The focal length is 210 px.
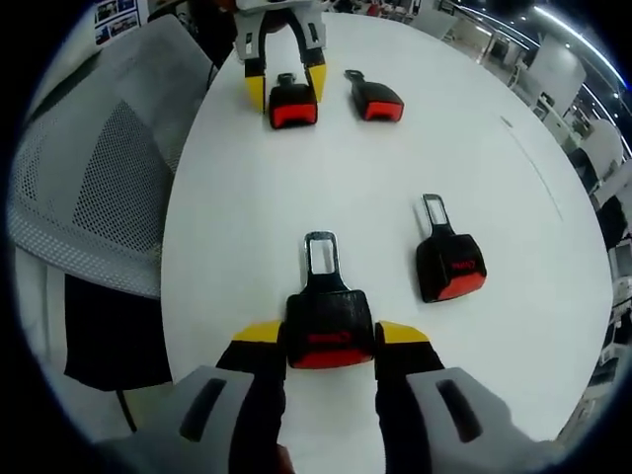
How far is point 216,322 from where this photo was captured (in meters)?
0.127

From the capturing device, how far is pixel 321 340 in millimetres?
108

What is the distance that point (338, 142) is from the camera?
0.206m

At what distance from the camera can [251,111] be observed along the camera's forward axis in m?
0.227

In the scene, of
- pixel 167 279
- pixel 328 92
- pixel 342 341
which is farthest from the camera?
pixel 328 92

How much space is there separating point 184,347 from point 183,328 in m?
0.015

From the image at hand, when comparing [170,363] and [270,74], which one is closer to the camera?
[170,363]

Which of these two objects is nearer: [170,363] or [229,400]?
[229,400]

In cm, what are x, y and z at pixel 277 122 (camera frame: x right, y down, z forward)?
(-4.7, -12.3, 19.7)

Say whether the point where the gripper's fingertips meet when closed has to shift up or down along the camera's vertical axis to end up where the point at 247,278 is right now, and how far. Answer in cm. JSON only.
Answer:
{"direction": "up", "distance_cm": 3.3}

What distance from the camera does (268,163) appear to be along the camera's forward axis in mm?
187

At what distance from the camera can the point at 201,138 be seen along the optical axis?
0.661 feet

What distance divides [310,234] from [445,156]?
0.669 feet

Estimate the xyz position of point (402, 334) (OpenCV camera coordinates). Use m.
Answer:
(0.040, 0.048, 0.092)

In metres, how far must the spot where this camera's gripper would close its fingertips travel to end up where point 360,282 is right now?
0.044

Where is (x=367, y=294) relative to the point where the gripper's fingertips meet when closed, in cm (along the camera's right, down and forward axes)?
(2.9, -2.2, 1.8)

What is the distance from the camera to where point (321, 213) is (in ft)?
0.552

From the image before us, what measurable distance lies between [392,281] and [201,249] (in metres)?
0.150

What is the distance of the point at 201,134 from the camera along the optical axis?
20.5 cm

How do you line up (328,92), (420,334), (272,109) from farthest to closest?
(328,92) → (272,109) → (420,334)

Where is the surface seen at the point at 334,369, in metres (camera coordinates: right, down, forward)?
(0.008, 0.088, 0.120)

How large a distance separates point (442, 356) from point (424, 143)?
237 millimetres

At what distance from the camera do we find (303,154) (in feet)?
0.640

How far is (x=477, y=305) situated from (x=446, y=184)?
0.433 ft

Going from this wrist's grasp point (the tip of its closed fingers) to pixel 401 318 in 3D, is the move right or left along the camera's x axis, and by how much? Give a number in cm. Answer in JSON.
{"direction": "right", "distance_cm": 5.4}

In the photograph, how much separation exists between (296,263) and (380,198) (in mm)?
92

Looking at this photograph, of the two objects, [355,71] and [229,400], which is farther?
[355,71]
